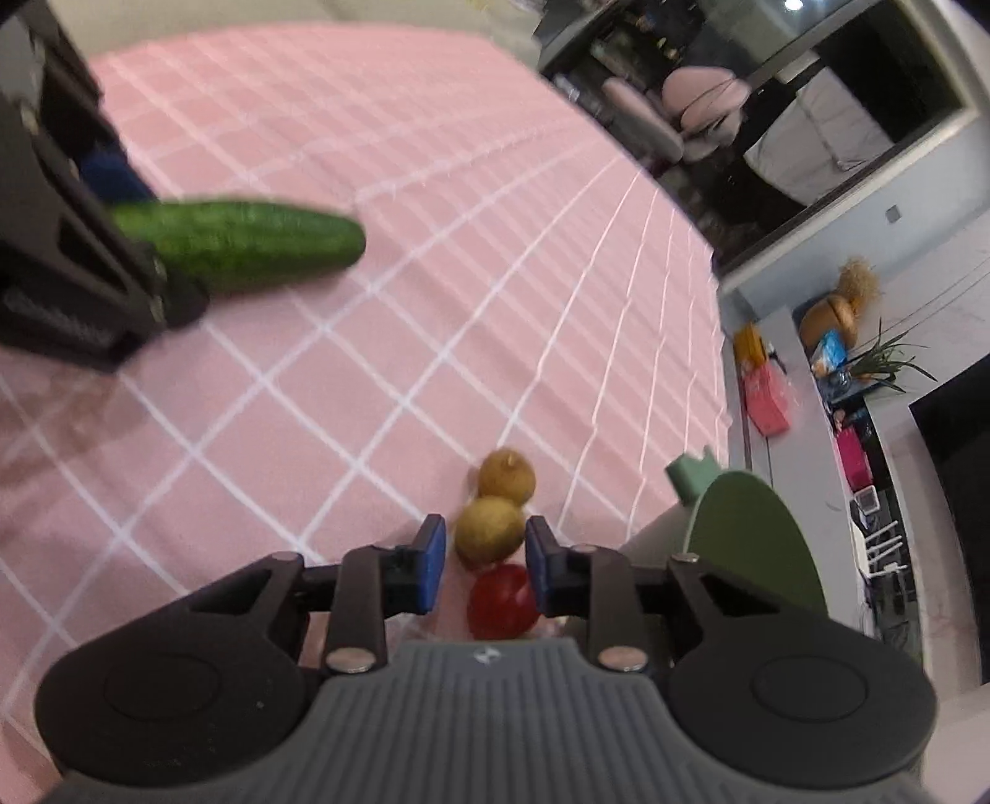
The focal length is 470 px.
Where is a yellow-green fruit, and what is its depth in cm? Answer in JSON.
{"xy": [507, 475], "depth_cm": 19.0}
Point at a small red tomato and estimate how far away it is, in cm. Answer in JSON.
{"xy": [500, 604], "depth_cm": 15.9}
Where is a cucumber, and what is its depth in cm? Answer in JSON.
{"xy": [239, 247], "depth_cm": 14.0}
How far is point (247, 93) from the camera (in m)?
0.219
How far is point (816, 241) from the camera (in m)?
2.151
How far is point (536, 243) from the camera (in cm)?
33.8
